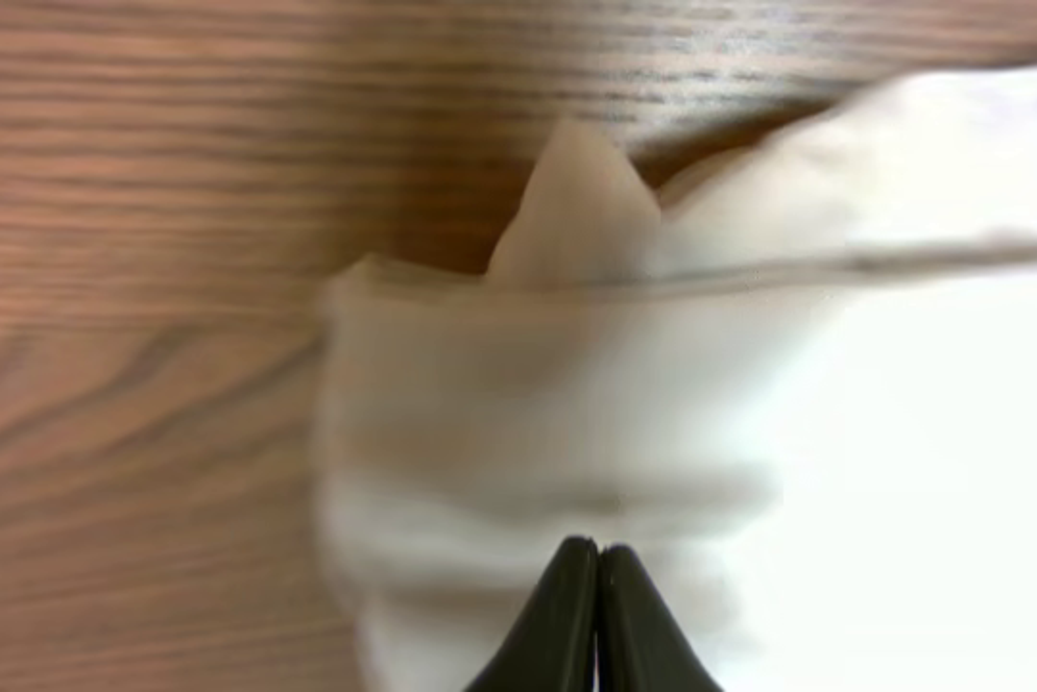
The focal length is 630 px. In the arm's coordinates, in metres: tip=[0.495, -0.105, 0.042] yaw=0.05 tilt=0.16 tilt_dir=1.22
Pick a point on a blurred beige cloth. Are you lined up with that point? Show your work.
Blurred beige cloth: pixel (559, 385)
Where the gripper would land: (585, 447)
Offset right in the image ≈ -0.005 m
Offset up in the image ≈ 0.014 m
Image right, in the arm's axes = (cos(yaw), sin(yaw)) = (cos(0.05), sin(0.05)) = (0.999, 0.050)
Image up, in the arm's axes = (-sin(yaw), cos(yaw)) = (-0.050, 0.999)
Move = offset right · image right + offset up · image up = -0.005 · (0.999, 0.050) + 0.014 · (-0.050, 0.999) = (-0.006, 0.014) m
New position = tip + move = (0.495, -0.105) + (-0.006, 0.014) = (0.489, -0.091) m
Distance to move = √((-0.006)² + 0.014²) = 0.015 m
Lined up (within 0.02 m)? 0.015 < 0.02, so yes
